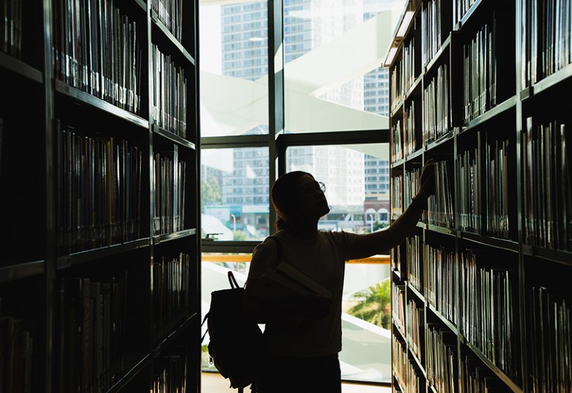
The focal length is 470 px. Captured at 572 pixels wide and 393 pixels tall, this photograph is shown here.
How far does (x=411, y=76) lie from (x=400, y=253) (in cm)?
114

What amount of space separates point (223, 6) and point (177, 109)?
87.5 inches

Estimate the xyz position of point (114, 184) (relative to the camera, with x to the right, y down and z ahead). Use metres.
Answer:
(-0.56, -0.04, 1.53)

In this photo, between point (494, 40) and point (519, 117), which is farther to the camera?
point (494, 40)

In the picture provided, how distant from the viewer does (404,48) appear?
9.77 feet

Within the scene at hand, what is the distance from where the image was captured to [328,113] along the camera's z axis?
402 centimetres

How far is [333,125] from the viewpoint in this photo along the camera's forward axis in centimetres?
401

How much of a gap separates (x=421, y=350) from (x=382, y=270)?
1.37m

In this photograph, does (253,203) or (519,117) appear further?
(253,203)

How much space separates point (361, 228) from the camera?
13.0 ft

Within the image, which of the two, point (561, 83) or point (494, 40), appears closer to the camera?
point (561, 83)

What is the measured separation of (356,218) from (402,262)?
964 mm

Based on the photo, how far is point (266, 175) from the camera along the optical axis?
407cm

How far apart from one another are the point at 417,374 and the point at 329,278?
3.85 ft

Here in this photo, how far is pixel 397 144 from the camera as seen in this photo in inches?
134

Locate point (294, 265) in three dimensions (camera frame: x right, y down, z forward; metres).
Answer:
(0.04, 0.28, 1.95)

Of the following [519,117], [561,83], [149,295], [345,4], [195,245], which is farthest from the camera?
[345,4]

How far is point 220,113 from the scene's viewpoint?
4.13m

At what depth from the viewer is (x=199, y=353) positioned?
8.39 ft

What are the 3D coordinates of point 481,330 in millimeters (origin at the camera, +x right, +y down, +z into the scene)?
(651, 447, 1562)

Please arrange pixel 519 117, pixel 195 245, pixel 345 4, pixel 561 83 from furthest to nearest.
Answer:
1. pixel 345 4
2. pixel 195 245
3. pixel 519 117
4. pixel 561 83

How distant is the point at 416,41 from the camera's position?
2.52 m

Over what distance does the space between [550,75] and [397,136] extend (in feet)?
7.71
